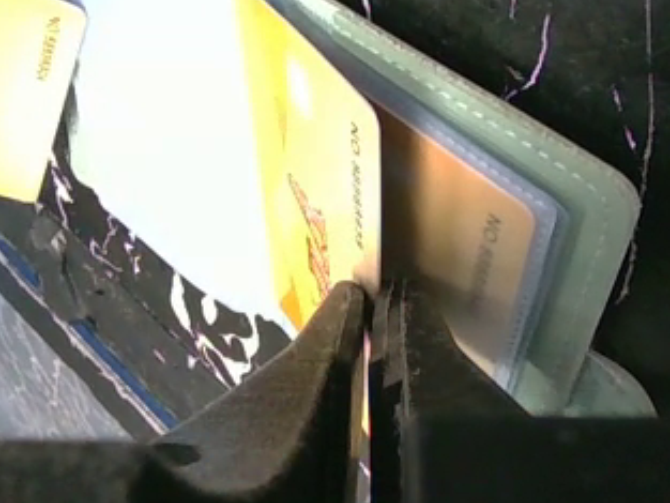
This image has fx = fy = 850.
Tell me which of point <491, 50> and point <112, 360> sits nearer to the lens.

point <491, 50>

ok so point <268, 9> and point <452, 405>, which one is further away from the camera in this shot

point <268, 9>

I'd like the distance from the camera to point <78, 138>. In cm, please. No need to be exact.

24 cm

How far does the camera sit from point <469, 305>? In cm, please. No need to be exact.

15 cm

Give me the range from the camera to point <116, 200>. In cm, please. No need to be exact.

25 cm

